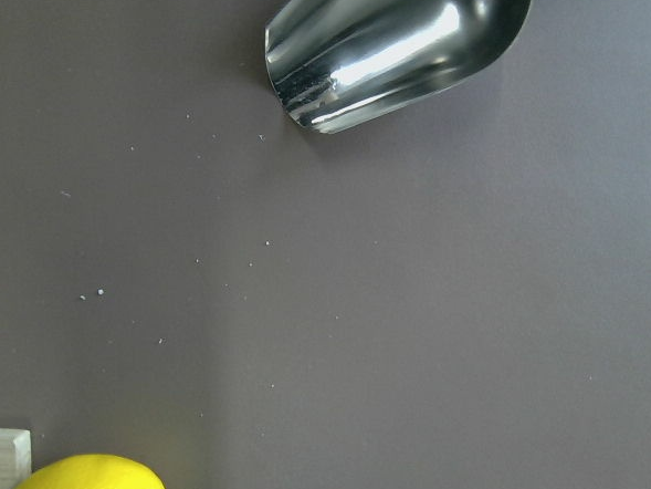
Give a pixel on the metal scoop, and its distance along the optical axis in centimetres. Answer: (392, 50), 28.3 centimetres
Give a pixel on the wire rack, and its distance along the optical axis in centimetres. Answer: There isn't a wire rack in this view.
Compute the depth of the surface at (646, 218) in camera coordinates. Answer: It's 32.1 centimetres away.
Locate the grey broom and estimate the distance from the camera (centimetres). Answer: I don't see any grey broom in this image.
